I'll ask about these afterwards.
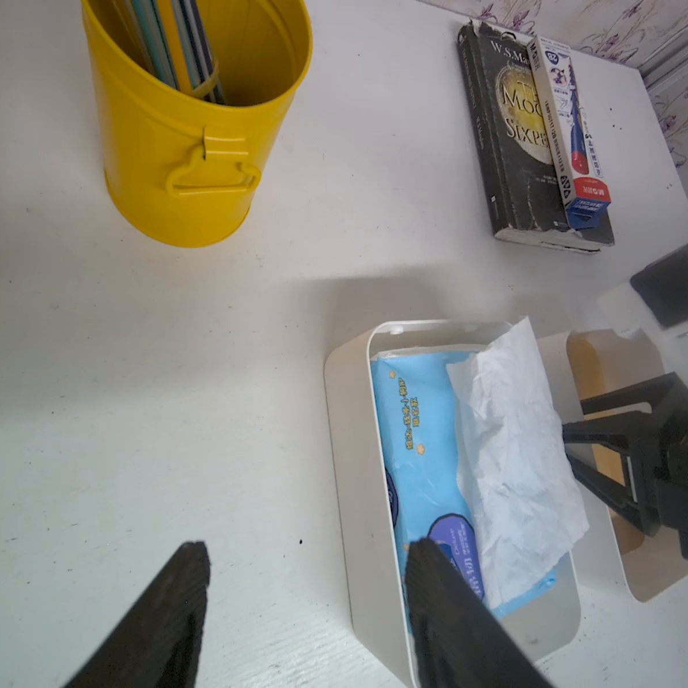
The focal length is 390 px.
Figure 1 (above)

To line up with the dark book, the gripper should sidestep right.
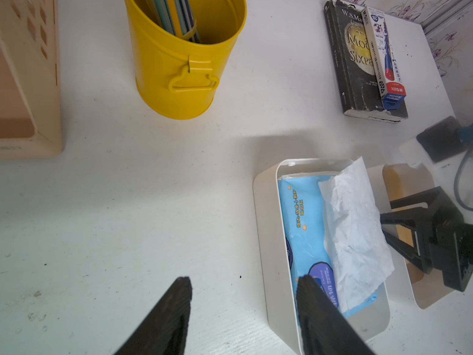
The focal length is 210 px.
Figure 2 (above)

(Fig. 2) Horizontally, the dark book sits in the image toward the right.
